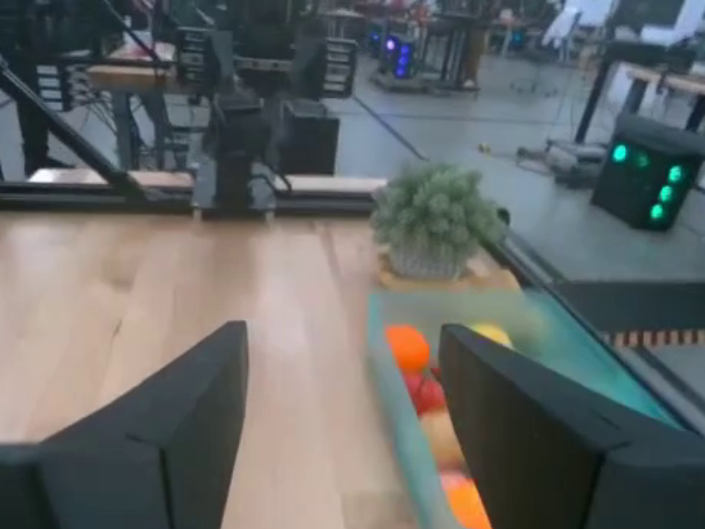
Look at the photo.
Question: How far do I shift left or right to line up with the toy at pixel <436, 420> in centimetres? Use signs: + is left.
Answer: -10.1

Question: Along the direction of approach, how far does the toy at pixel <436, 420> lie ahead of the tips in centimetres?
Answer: 22.6

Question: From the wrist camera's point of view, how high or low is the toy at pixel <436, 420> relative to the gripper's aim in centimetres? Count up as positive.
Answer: -18.9

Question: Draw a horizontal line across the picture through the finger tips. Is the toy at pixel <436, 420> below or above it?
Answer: below

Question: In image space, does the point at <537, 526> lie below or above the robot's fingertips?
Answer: below

